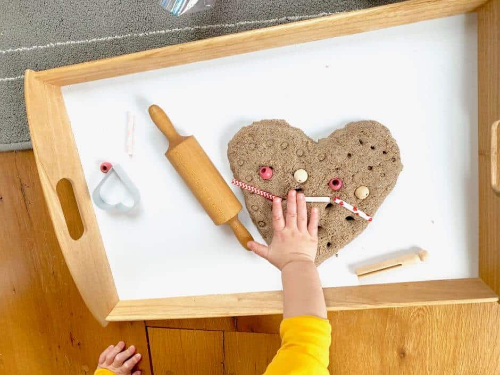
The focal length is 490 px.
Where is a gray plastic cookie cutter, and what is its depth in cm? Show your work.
Position in the image: (125, 183)
Opposite edges: (106, 163), (124, 211)
Span in the image = √((124 − 106)² + (211 − 163)²) = 51 px
Real span ≈ 8.0 cm
Depth = focal length × real span ÷ span in the image = 490 × 8.0 ÷ 51 = 76.9 cm
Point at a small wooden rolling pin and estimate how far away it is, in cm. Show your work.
Position in the image: (201, 176)
Opposite edges: (151, 106), (249, 249)
Span in the image = √((249 − 151)² + (249 − 106)²) = 173 px
Real span ≈ 24.9 cm
Depth = focal length × real span ÷ span in the image = 490 × 24.9 ÷ 173 = 70.5 cm
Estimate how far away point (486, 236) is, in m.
0.69
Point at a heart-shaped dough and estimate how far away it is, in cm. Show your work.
Position in the image: (320, 166)
Opposite edges: (231, 164), (395, 182)
Span in the image = √((395 − 231)² + (182 − 164)²) = 165 px
Real span ≈ 23.4 cm
Depth = focal length × real span ÷ span in the image = 490 × 23.4 ÷ 165 = 69.5 cm
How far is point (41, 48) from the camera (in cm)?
82.5
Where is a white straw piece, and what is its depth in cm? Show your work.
Position in the image: (130, 132)
Opposite edges: (130, 111), (130, 156)
Span in the image = 156 − 111 = 45 px
Real span ≈ 6.9 cm
Depth = focal length × real span ÷ span in the image = 490 × 6.9 ÷ 45 = 75.1 cm
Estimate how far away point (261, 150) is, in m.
0.70
